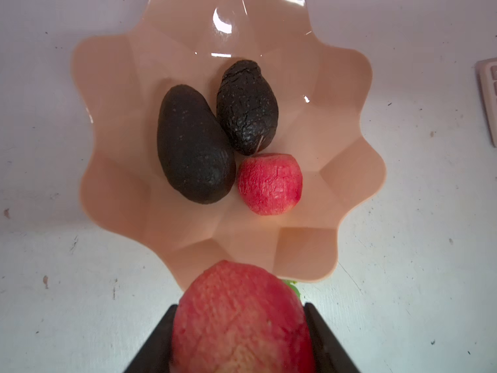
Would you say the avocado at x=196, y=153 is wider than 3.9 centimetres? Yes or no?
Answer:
yes
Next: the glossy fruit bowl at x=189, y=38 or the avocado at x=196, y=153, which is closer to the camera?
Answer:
the avocado
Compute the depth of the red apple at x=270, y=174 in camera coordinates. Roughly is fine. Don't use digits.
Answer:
nineteen centimetres
